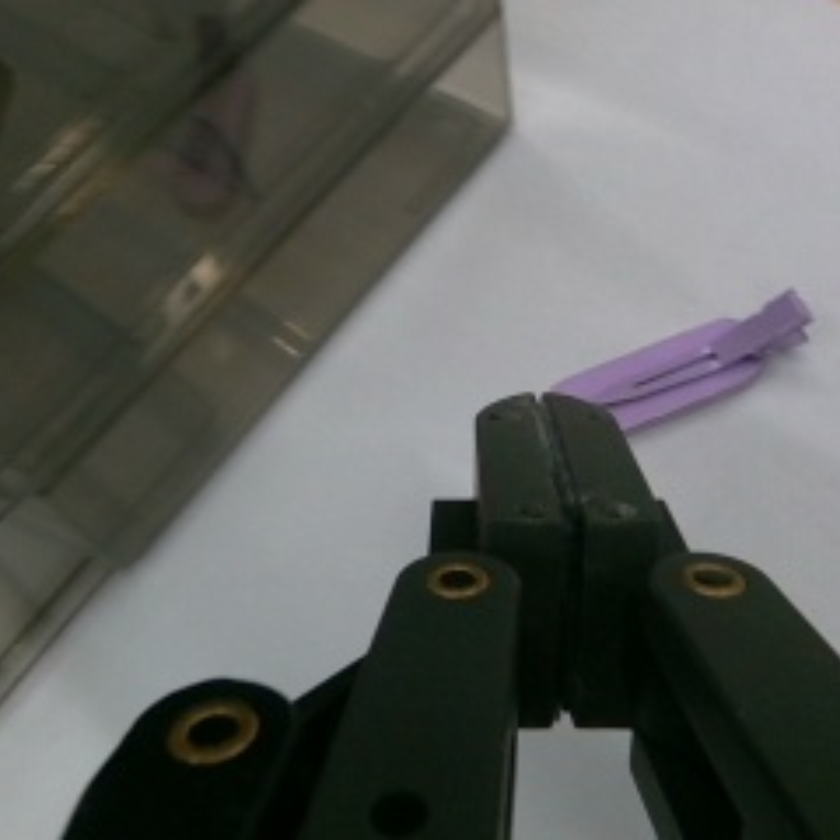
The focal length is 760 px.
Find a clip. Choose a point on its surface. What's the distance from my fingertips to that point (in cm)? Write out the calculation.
Where the fingertips would meet: pixel (537, 478), depth ≈ 11.2 cm
Clip: pixel (691, 372), depth ≈ 15.1 cm
Ahead = object depth - fingertip depth = 15.1 - 11.2 = 3.9 cm
Right of the fingertips ≈ 3.4 cm
Down from the fingertips ≈ -1.8 cm
Straight-line distance = sqrt(ahead^2 + right^2 + down^2) = sqrt(3.9^2 + 3.4^2 + (-1.8)^2) = 5.5 cm
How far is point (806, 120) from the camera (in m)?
0.18
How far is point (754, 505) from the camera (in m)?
0.14
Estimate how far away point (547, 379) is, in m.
0.16
